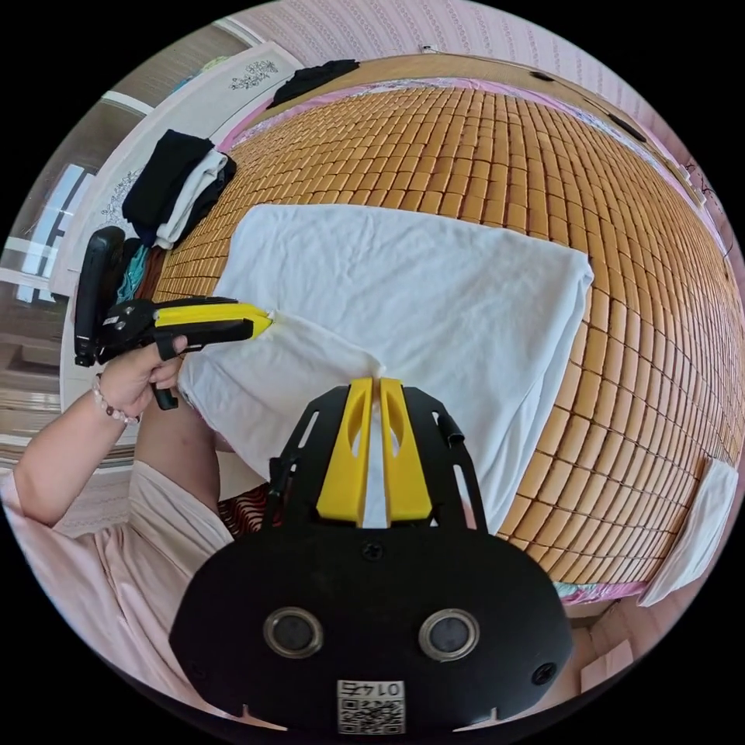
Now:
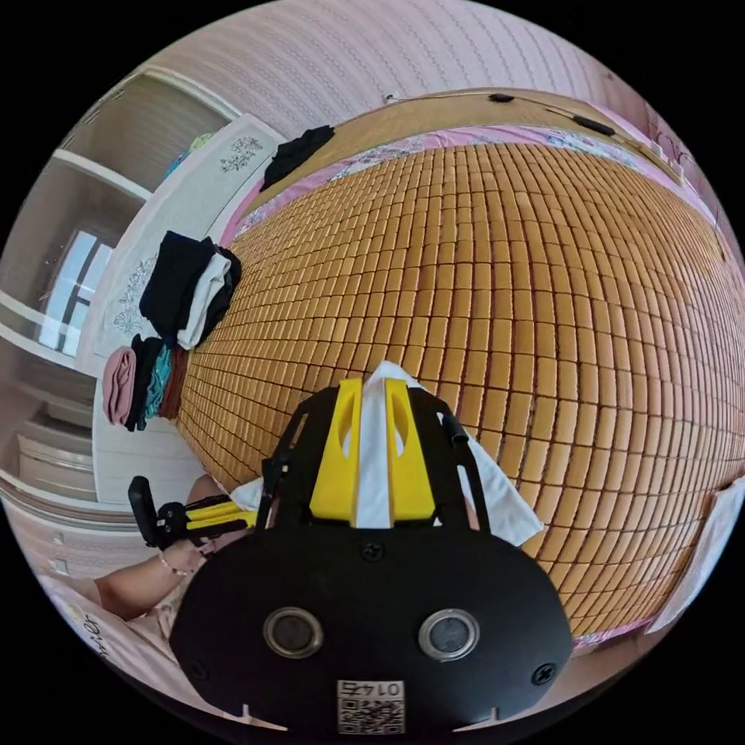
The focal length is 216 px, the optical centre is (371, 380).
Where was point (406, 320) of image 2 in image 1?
[417, 192]
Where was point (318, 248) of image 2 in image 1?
[328, 141]
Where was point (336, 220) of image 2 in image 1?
[351, 122]
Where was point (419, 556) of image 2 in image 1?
on the gripper
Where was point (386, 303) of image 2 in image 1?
[396, 181]
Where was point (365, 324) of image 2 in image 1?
[371, 195]
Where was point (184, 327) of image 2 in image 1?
[165, 221]
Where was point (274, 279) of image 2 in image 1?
[273, 168]
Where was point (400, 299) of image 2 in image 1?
[413, 177]
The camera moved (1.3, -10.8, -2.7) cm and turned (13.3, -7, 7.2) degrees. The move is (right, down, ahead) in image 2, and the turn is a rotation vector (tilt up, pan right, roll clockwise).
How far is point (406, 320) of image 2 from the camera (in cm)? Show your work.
Same point in image 1: (417, 192)
Lens distortion: too large to triangulate
Estimated depth ~ 27.4 cm
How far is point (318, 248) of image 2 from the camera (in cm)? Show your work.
Same point in image 1: (328, 141)
Lens distortion: too large to triangulate
Estimated depth ~ 40.4 cm
